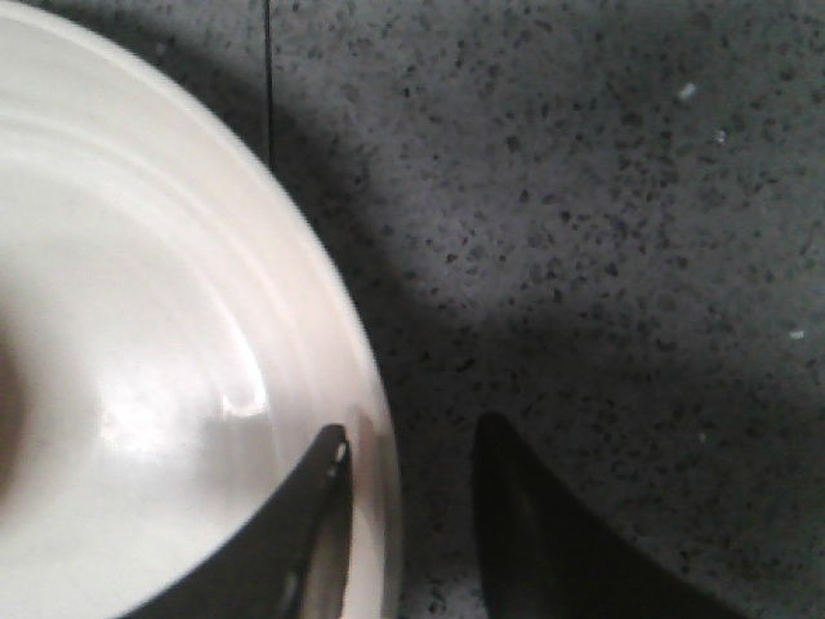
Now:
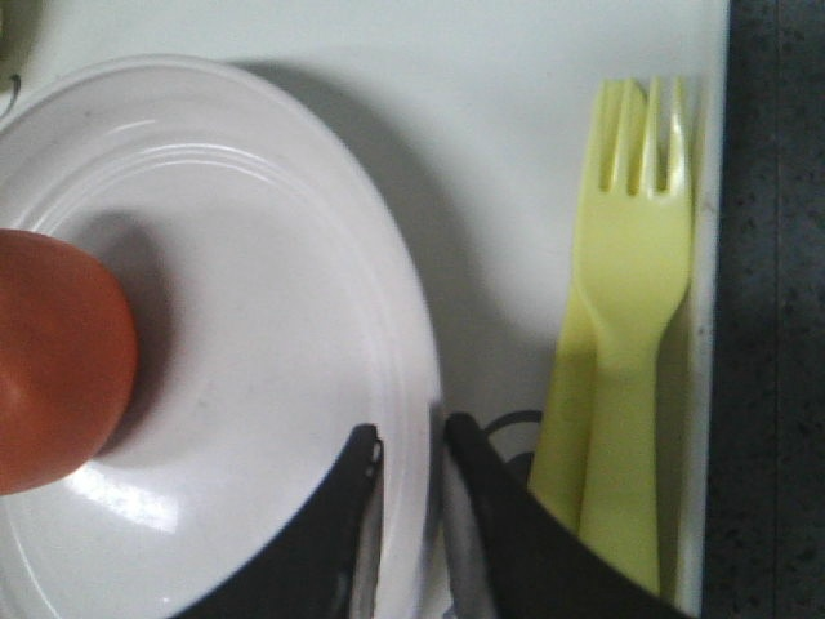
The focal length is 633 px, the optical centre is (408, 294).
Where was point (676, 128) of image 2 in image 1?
out of view
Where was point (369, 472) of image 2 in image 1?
on the gripper
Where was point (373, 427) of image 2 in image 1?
on the gripper
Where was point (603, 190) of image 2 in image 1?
out of view
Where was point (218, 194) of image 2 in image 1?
out of view
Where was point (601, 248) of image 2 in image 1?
out of view
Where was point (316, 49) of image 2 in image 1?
out of view
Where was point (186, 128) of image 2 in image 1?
out of view
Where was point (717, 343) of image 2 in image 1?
out of view
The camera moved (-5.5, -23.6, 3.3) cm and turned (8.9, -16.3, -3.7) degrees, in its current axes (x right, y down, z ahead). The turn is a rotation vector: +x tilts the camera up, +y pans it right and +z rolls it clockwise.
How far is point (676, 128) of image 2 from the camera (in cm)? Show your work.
Match in image 1: out of view, so can't triangulate
Estimated depth ≈ 13.9 cm
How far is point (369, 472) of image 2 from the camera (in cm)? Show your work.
Match in image 1: it moves with the camera, so can't triangulate
Estimated depth ≈ 9.3 cm
